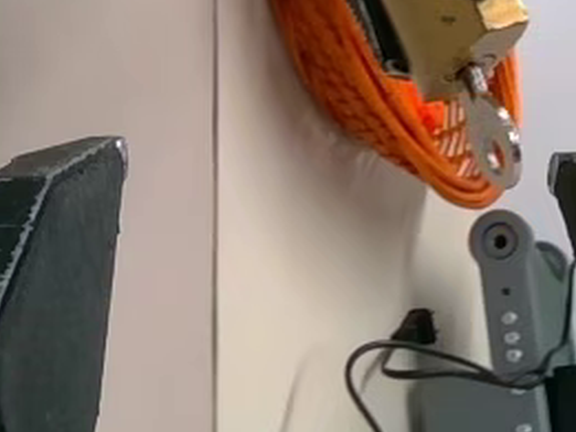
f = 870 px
farther from camera: point (307, 168) or point (20, 186)?
A. point (307, 168)
B. point (20, 186)
Answer: A
How far apart, point to point, are point (73, 395) and point (307, 168)?
A. 0.22 metres
B. 0.39 metres
Answer: B
How far does the camera sit from point (513, 243)?
A. 0.53 metres
B. 0.34 metres
Answer: A
Who is nearer to the camera, point (177, 358) or point (23, 20)?
A. point (23, 20)
B. point (177, 358)
Answer: A
